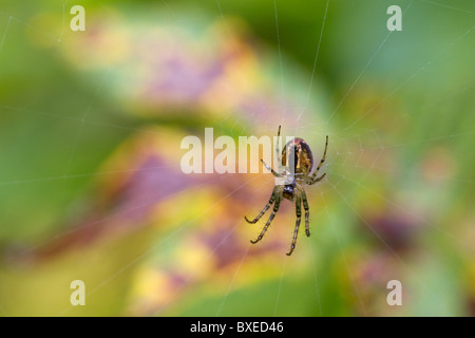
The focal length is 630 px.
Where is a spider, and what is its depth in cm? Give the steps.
Pixel: (291, 183)
Edge pixels: (287, 255), (303, 141)
Span in the image = √((303 - 287)² + (255 - 141)²) = 115 px
Real span ≈ 1.3 cm
Depth = focal length · real span / span in the image = 630 · 1.3 / 115 = 7.1 cm
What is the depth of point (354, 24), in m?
0.060
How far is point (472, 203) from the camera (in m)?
0.061
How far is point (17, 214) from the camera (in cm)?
5.6
